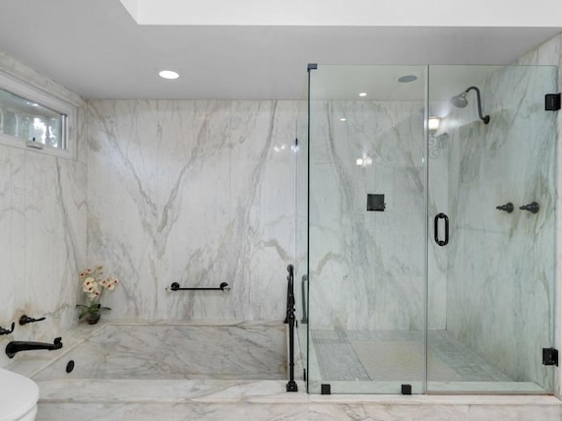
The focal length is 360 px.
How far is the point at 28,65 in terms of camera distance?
2172mm

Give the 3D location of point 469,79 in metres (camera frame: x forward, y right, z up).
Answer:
(1.92, 1.02, 0.71)

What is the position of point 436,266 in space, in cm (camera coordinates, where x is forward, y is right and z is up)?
(196, 85, -31)

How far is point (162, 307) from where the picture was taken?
2902mm

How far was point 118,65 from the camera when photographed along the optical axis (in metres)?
2.16

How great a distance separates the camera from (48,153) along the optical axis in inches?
95.0

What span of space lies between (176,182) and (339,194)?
61.0 inches

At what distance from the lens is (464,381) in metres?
1.88

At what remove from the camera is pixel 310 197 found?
186cm

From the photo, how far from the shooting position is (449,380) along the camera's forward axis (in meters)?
1.87

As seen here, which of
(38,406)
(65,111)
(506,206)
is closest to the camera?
(38,406)

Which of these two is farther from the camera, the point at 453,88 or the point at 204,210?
the point at 204,210

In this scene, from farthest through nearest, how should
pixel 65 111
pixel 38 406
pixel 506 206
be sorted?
pixel 65 111 > pixel 506 206 > pixel 38 406

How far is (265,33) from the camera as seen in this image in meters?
1.77

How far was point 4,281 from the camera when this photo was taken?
199cm

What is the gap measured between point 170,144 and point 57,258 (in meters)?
1.17

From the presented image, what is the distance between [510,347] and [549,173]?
0.98 m

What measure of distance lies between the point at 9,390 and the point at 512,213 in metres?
2.44

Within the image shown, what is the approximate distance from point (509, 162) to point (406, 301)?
973 millimetres

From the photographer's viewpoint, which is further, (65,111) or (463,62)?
(65,111)

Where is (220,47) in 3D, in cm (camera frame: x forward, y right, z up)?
(192, -32, 87)

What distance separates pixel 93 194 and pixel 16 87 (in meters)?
0.99

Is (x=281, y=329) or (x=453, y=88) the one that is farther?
(x=281, y=329)
